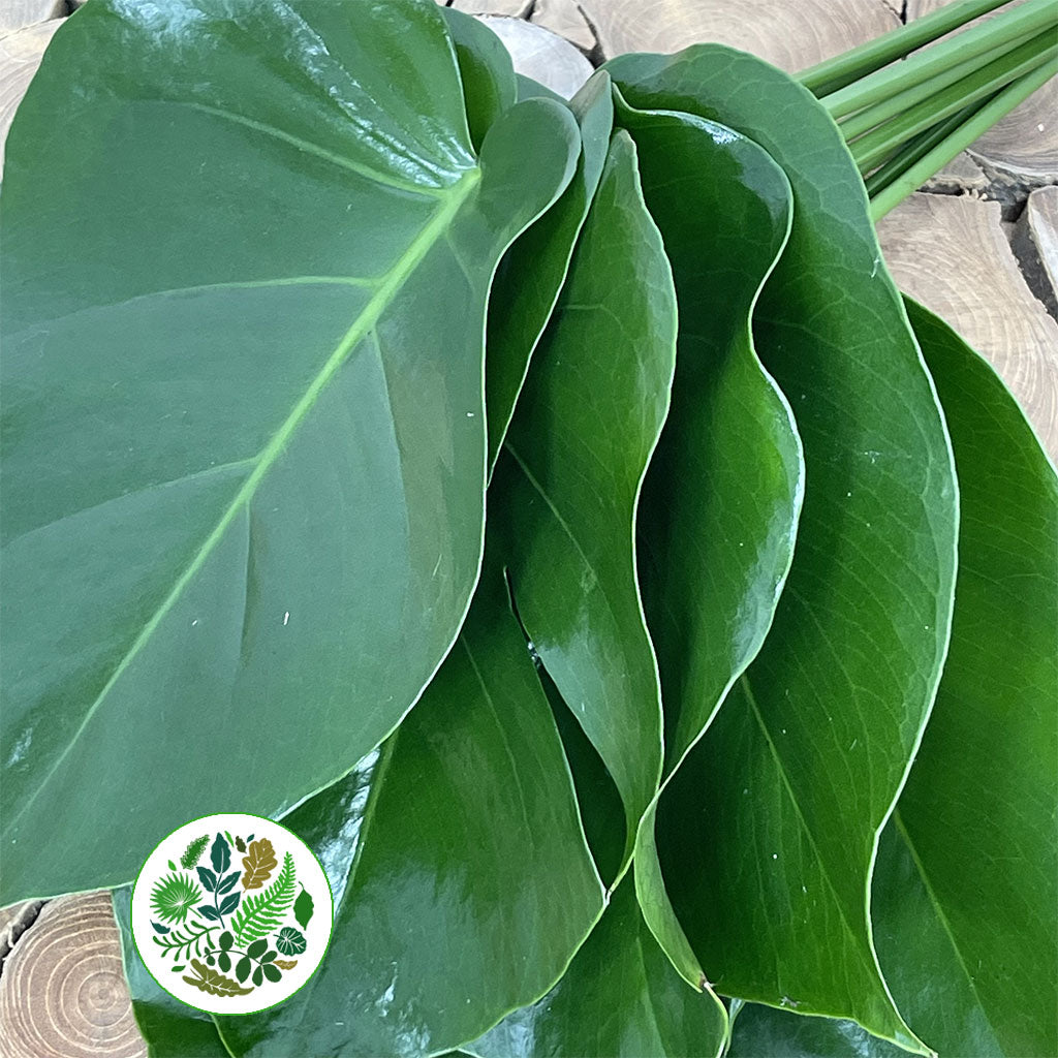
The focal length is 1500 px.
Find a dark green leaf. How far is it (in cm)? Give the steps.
Location: (838, 593)
Edge pixels: (816, 104), (816, 1008)
Size in pixels = 1008 - 104 = 904 px
True size ~ 23.6 cm
Distance from the camera = focal length * true size / size in pixels = 1500 * 23.6 / 904 = 39.2 cm
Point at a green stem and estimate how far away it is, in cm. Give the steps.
Location: (928, 88)
Edge pixels: (841, 130), (1045, 33)
Size in pixels = sqrt((1045 - 841)**2 + (130 - 33)**2) = 226 px
True size ~ 7.5 cm
Distance from the camera = focal length * true size / size in pixels = 1500 * 7.5 / 226 = 49.8 cm
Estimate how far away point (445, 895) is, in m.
0.419
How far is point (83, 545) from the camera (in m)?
0.373
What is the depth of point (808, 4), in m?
0.587
